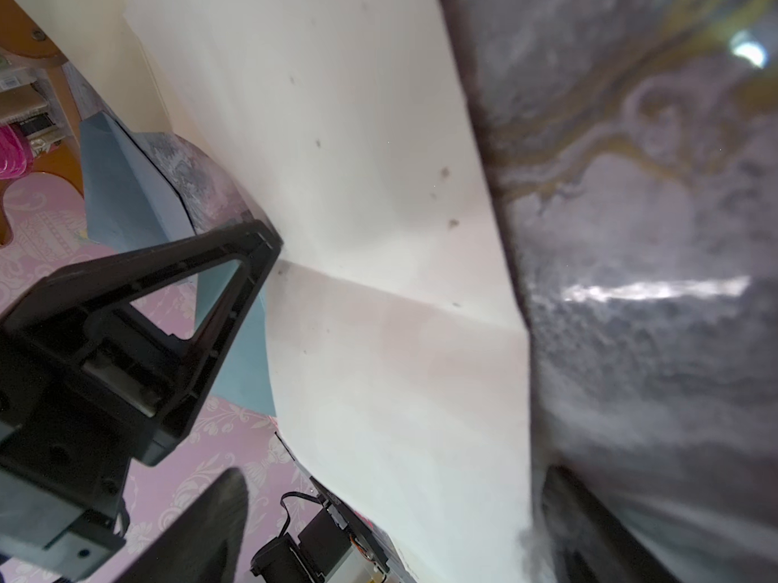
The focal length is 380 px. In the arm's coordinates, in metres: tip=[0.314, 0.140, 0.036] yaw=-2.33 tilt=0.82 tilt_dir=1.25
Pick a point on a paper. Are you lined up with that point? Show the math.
Paper: at (295, 41)
Where the gripper would land if lowered straight down: (466, 405)
Error right in the picture ~ -0.049 m
Error up in the picture ~ 0.082 m
Picture right, in the arm's axes = (cos(yaw), sin(yaw)) = (cos(-2.33), sin(-2.33)) = (-0.688, -0.725)
Picture up, in the arm's axes = (-sin(yaw), cos(yaw)) = (0.725, -0.688)
Move = error right * picture right + error up * picture up = -0.049 * (-0.688, -0.725) + 0.082 * (0.725, -0.688) = (0.093, -0.021) m
Goal = tip + move = (0.314, 0.140) + (0.093, -0.021) = (0.407, 0.119) m
Distance to move = sqrt(0.093**2 + (-0.021)**2) = 0.095 m
Lined up (within 0.02 m)? 0.095 >= 0.02, so no
